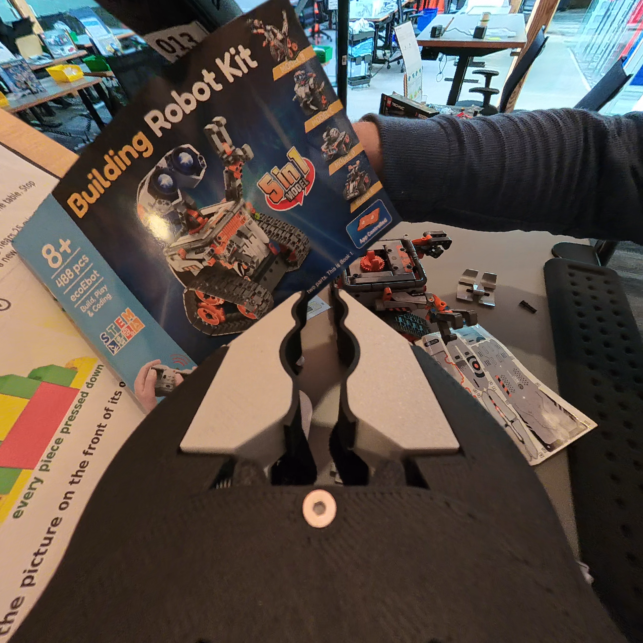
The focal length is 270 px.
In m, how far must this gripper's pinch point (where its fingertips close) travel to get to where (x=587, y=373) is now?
0.376

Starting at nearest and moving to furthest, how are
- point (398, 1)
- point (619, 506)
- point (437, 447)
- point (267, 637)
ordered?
point (267, 637) → point (437, 447) → point (619, 506) → point (398, 1)

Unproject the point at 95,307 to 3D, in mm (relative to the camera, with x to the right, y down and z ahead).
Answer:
(-117, -7, 139)

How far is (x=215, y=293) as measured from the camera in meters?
0.140

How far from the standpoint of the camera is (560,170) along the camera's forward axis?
0.818ft

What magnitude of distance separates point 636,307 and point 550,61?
18.368ft

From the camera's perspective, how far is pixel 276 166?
135mm

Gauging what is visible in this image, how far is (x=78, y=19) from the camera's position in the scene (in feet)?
10.900

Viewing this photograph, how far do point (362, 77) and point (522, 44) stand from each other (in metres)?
3.353

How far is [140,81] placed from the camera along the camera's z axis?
239.6 cm

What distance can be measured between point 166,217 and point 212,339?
6.5cm

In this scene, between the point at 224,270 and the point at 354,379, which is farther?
the point at 224,270

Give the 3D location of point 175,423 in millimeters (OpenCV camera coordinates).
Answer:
(-37, 26, 69)

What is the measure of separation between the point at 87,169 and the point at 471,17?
3691mm

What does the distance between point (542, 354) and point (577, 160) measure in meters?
0.238

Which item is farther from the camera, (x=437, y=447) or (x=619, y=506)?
(x=619, y=506)

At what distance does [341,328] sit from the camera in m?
0.105

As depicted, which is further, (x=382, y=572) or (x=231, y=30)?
(x=231, y=30)

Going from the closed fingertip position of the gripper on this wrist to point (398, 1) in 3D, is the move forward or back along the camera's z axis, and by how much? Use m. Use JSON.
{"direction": "forward", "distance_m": 4.557}

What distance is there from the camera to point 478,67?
4.290 metres

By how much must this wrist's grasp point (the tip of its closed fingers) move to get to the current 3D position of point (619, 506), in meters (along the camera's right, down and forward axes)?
(0.281, 0.190, 0.103)

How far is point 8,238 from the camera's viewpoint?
14.2 centimetres

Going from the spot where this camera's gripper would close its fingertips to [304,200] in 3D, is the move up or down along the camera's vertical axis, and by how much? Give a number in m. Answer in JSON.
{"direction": "up", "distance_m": 0.048}

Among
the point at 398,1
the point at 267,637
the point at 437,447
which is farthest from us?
the point at 398,1

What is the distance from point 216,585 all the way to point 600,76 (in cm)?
652.0

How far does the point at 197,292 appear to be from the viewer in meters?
0.139

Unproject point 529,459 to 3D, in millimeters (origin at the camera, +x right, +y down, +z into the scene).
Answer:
(218, 145, 283)
